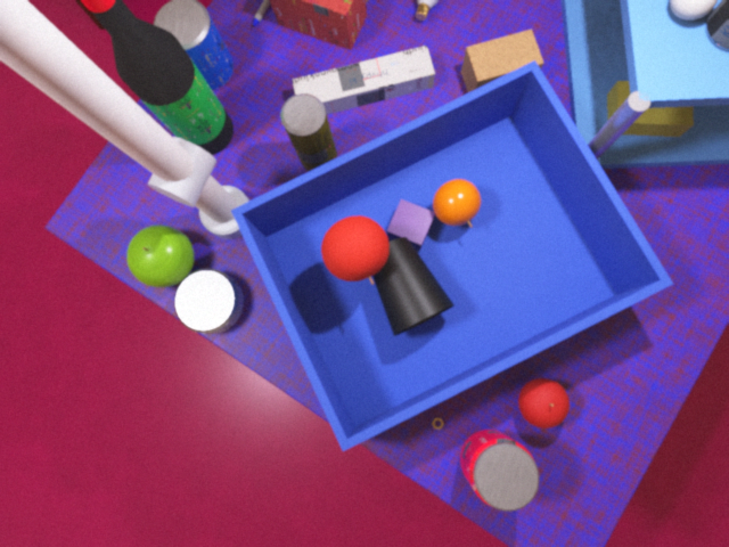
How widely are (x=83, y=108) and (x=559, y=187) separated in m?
0.56

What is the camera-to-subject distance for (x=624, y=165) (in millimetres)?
715

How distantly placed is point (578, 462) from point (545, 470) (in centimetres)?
4.2

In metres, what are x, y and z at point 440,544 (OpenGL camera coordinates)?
(0.182, -0.648, -1.273)

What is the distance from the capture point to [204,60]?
27.87 inches

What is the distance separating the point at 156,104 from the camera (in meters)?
0.61

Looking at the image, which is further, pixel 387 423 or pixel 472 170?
pixel 472 170

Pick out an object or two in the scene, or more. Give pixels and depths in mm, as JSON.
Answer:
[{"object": "cup", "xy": [409, 288], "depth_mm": 629}, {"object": "box", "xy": [370, 80], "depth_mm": 725}, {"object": "block", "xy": [410, 223], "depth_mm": 691}]

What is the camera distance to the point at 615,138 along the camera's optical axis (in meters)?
0.60

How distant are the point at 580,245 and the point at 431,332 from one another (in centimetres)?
23.0

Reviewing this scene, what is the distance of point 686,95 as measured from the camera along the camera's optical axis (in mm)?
536

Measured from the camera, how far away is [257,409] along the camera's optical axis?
4.436 feet

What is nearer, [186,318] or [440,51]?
[186,318]

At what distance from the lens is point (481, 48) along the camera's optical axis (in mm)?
700

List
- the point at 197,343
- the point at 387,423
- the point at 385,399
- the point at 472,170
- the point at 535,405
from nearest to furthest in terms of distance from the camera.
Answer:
the point at 387,423 < the point at 535,405 < the point at 385,399 < the point at 472,170 < the point at 197,343

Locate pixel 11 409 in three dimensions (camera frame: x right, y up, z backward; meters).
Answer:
(-0.923, -0.356, -1.390)

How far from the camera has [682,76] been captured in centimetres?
53.9

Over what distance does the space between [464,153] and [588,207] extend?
7.16 inches
